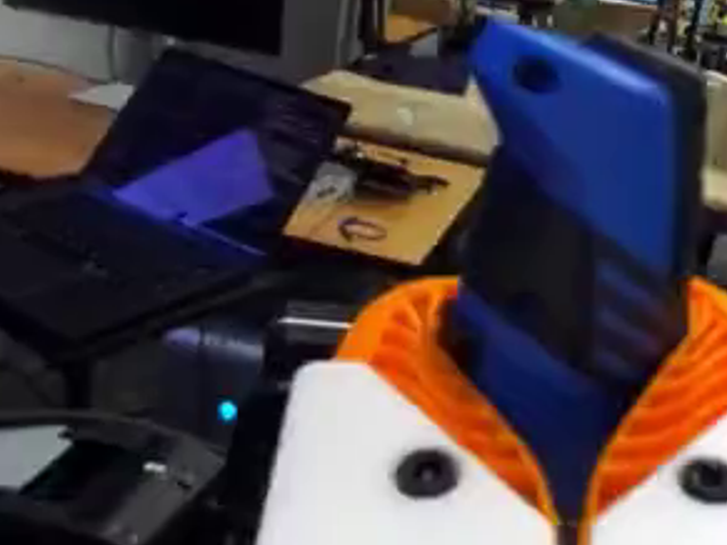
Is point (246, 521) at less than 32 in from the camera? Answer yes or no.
yes
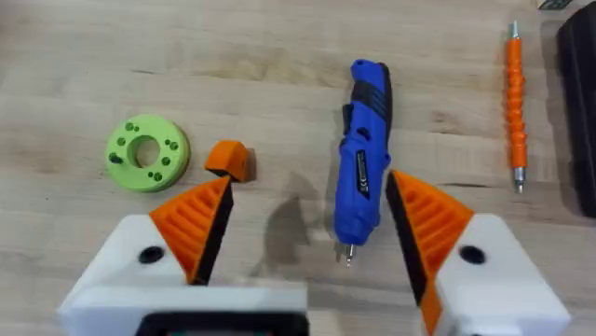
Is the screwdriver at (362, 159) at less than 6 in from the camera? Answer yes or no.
no
